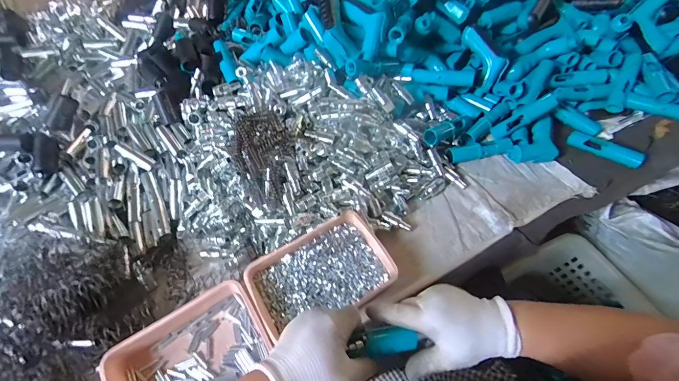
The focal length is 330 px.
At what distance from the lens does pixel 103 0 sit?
906mm

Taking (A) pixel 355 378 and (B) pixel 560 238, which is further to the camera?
(B) pixel 560 238

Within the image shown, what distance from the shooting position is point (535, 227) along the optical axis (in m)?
0.573

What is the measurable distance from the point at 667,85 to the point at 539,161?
289mm

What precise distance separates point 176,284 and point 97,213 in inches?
7.19

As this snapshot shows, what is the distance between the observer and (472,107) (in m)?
0.695

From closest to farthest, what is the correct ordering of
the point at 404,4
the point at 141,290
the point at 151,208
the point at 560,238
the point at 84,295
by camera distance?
1. the point at 84,295
2. the point at 141,290
3. the point at 151,208
4. the point at 404,4
5. the point at 560,238

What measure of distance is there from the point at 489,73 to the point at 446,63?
93 mm

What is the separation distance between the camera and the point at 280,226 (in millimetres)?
538

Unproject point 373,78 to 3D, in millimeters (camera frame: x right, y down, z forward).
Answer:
(67, -221, 654)

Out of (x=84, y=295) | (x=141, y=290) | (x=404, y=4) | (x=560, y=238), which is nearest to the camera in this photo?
(x=84, y=295)

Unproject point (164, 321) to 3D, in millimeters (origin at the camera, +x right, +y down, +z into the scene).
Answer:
(-251, 188, 474)

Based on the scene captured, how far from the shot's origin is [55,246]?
1.590ft

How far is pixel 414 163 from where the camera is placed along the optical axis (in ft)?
2.068

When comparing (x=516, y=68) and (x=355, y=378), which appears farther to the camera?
(x=516, y=68)

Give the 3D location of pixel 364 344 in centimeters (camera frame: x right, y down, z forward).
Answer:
(2.8, 17.4, 37.2)

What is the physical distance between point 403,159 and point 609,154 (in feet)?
1.283

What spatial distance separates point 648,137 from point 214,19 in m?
0.981

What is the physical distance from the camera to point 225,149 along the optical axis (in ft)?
1.869

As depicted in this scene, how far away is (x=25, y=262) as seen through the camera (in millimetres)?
476

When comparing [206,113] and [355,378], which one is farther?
[206,113]

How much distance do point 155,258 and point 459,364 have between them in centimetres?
46.5

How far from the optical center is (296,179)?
54.9 cm
